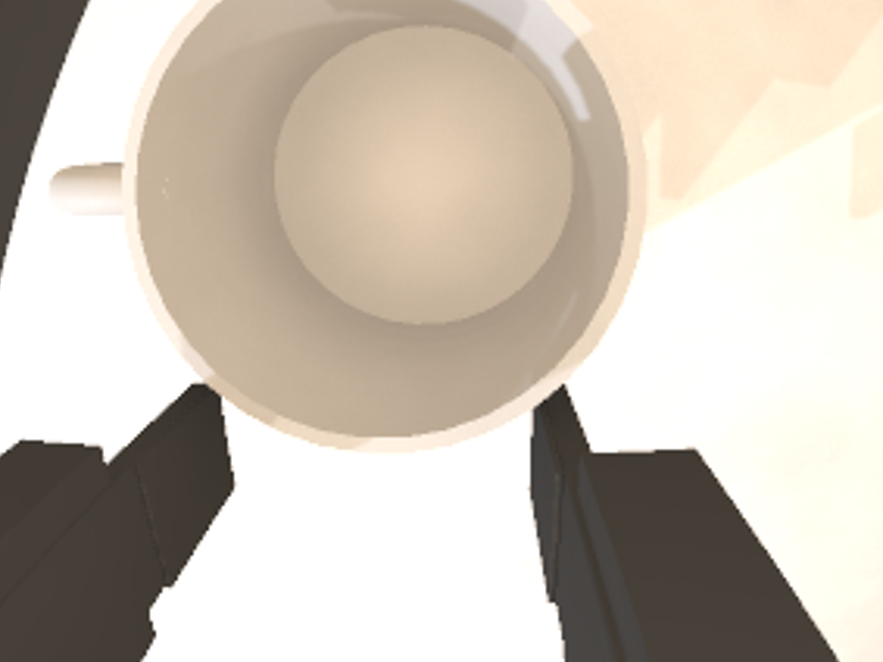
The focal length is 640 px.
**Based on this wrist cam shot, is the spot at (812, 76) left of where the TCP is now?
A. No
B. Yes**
A

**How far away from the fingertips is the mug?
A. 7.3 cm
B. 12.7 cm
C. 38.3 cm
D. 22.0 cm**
A

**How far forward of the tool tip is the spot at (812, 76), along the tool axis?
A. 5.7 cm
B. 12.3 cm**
A

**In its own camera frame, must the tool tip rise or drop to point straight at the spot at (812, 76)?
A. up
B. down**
A

